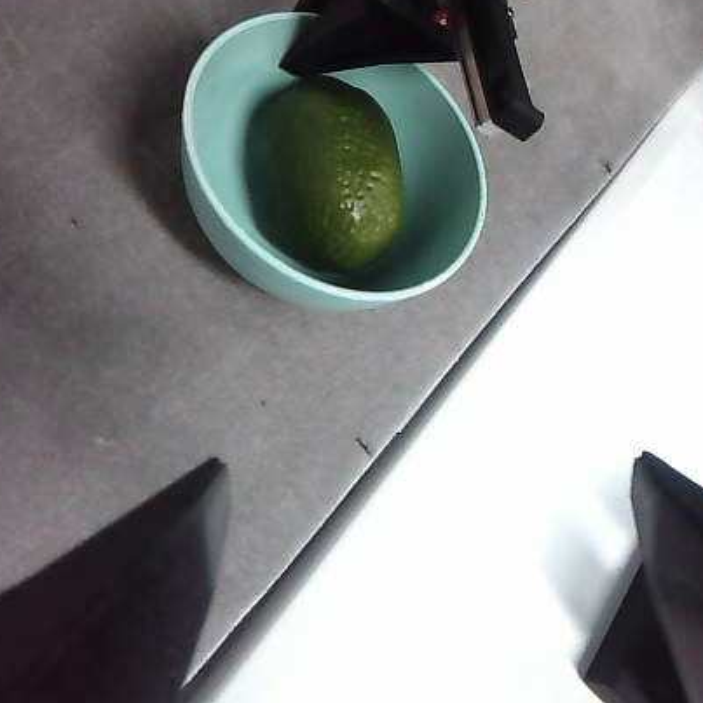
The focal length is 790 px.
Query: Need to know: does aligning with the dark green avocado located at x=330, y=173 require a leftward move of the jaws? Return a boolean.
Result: True
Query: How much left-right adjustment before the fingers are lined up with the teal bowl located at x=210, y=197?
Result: Left: 76 mm.
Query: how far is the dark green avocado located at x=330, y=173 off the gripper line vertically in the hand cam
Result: Up: 8 mm.
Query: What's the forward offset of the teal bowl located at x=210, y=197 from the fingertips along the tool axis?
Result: 156 mm.
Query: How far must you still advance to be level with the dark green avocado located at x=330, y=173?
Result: 185 mm.
